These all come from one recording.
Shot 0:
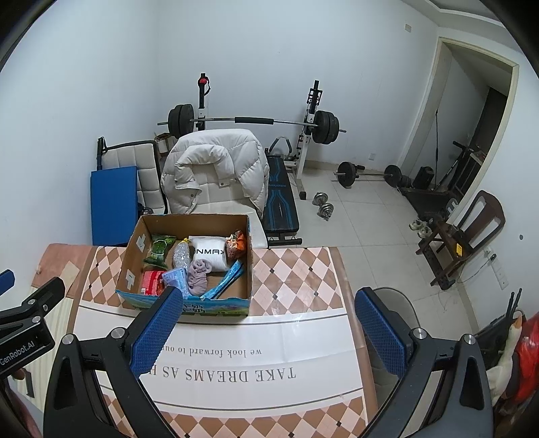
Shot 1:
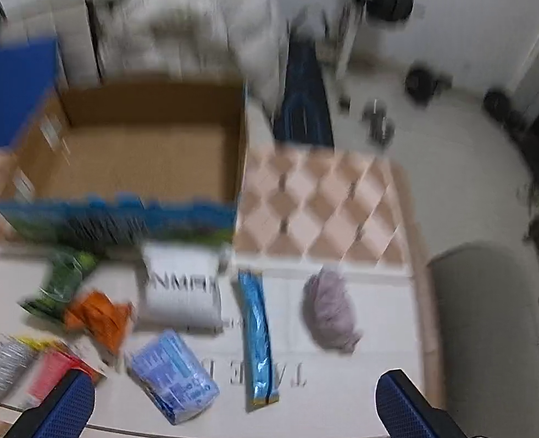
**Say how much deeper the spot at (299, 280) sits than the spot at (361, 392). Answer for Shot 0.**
The spot at (299, 280) is farther by 0.22 m.

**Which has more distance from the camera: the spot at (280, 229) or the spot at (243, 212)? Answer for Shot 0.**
Probably the spot at (280, 229).

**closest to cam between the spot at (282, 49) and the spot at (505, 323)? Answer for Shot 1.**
The spot at (505, 323) is the nearer one.

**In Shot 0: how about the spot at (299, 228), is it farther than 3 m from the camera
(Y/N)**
N

